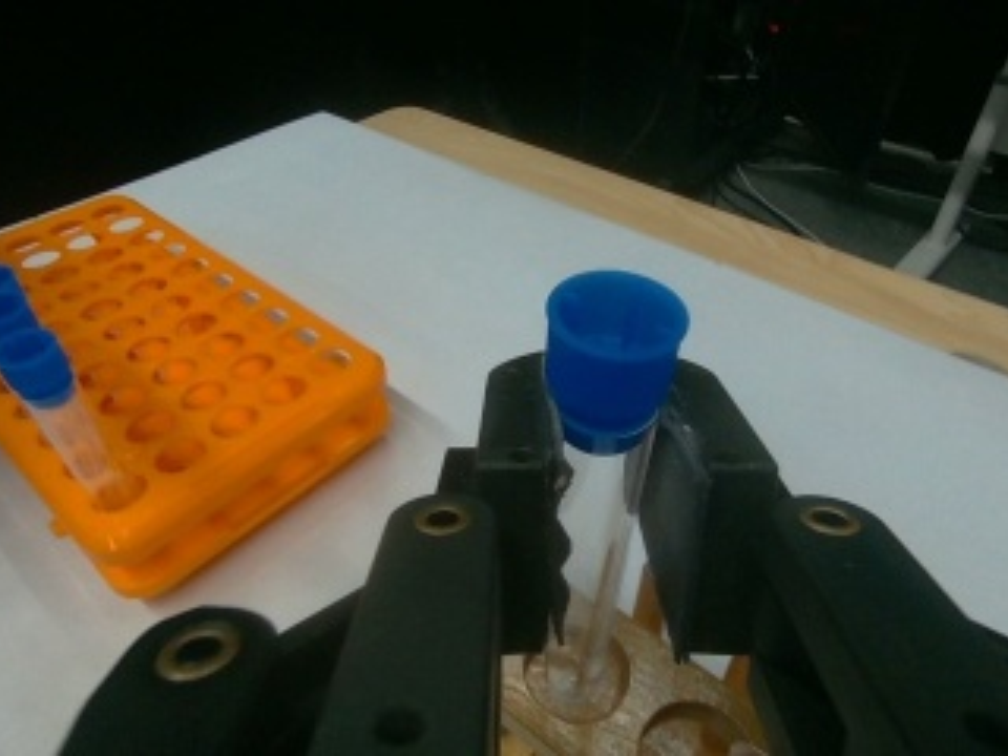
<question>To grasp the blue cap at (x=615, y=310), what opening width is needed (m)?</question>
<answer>0.013</answer>
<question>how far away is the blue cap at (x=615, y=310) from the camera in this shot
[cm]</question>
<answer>7.1</answer>
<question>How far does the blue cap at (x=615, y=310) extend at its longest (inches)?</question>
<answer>0.8</answer>
